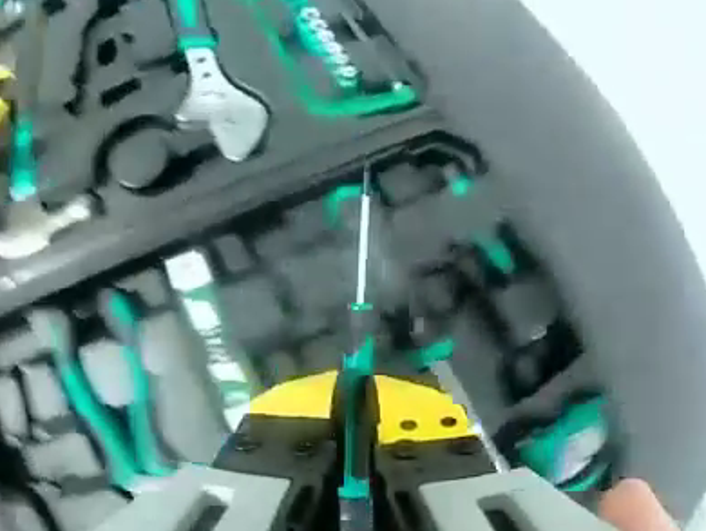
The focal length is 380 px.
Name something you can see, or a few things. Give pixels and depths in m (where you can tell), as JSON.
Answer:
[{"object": "chrome adjustable wrench", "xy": [214, 104], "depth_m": 0.204}, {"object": "thin steel shaft", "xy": [361, 290]}]

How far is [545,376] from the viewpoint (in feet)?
0.651

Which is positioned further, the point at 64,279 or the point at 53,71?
the point at 53,71

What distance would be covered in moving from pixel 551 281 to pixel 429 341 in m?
0.092

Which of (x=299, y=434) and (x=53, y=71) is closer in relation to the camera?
(x=299, y=434)

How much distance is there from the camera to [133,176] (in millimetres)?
185

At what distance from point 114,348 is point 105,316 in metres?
0.017

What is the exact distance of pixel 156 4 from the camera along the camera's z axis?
8.53 inches

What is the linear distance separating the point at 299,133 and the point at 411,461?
18.5cm

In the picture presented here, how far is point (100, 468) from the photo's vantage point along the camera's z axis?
0.477 feet

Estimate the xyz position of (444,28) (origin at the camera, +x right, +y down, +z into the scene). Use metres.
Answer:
(0.079, -0.201, 0.276)

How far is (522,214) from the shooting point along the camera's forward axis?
0.741ft

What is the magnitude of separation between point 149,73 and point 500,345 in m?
0.277

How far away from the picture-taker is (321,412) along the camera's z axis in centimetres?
8.7

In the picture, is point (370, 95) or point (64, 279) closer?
point (64, 279)

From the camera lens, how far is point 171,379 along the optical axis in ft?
0.545

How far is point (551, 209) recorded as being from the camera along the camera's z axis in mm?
238

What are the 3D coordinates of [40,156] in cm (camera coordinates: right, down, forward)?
(-19.8, -5.7, 17.4)
